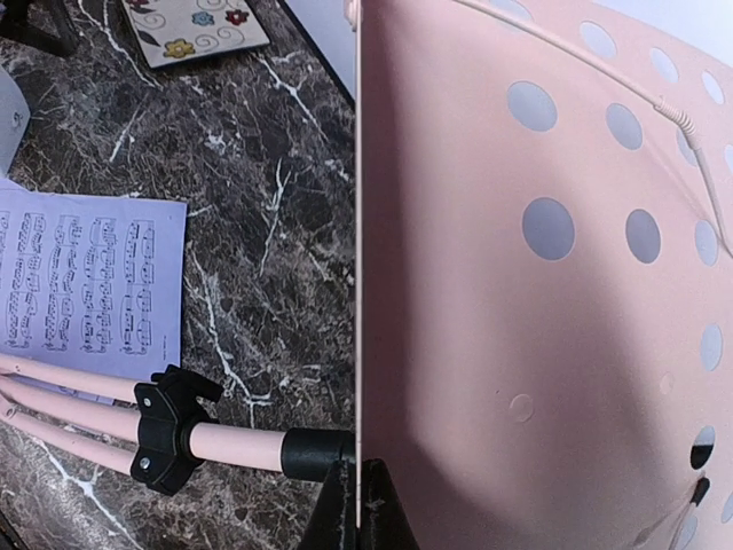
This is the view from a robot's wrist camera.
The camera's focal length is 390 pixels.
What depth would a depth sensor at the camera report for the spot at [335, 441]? Looks like 15.4cm.
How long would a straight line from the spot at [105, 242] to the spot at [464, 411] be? Approximately 42.3cm.
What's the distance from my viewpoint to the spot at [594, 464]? Approximately 11.5cm.
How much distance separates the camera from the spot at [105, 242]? About 38.2cm.
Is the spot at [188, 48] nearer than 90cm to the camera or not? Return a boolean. true
